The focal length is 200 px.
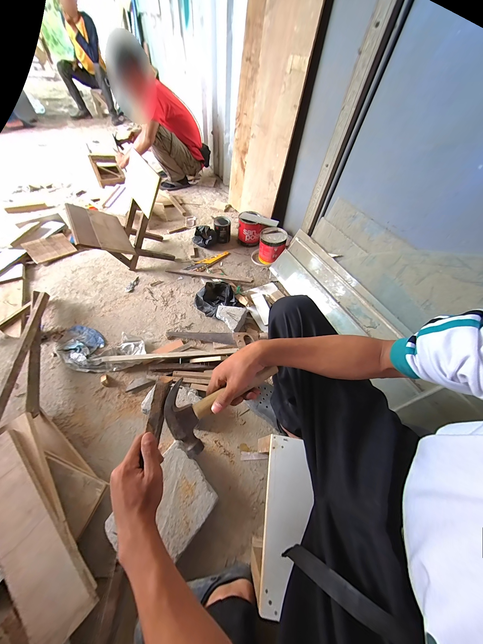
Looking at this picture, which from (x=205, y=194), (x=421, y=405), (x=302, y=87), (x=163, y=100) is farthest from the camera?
(x=205, y=194)

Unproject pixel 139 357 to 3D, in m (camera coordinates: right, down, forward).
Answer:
(-0.378, 0.130, 0.755)

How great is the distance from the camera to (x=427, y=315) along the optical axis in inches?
28.54

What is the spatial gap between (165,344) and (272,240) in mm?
788

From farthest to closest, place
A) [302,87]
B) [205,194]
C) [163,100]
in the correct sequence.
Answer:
[205,194] > [163,100] > [302,87]

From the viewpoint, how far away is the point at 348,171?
30.54 inches

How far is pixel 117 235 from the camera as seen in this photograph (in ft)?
3.288

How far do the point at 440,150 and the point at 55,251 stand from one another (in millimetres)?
1736

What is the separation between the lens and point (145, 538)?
0.274m

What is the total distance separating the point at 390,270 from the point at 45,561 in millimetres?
1288

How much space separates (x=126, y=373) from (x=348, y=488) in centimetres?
79.4

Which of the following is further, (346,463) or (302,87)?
(302,87)

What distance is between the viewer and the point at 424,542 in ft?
0.737

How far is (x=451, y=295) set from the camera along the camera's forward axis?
0.670m

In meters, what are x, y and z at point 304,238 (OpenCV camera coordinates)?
(0.329, -0.434, 1.061)

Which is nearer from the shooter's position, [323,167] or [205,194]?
[323,167]

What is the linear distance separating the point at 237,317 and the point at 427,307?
701 mm

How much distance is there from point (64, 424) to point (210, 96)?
216.8 centimetres

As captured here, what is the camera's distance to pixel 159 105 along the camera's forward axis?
1.310 metres

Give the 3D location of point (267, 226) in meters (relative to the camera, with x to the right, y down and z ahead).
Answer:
(0.151, -0.566, 1.206)

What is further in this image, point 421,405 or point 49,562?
point 421,405

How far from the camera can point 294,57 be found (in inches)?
30.34

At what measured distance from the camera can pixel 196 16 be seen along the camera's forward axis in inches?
52.59
